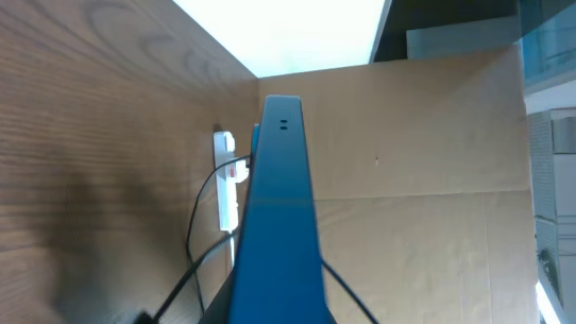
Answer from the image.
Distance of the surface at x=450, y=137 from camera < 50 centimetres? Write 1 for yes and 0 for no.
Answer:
0
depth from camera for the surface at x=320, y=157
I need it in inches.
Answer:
43.5 inches
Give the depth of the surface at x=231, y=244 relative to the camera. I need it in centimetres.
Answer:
75.7 centimetres
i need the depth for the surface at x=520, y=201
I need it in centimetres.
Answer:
100.7 centimetres
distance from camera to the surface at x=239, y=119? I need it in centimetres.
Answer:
92.2 centimetres
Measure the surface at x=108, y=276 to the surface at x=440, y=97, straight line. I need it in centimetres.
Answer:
98.2 centimetres
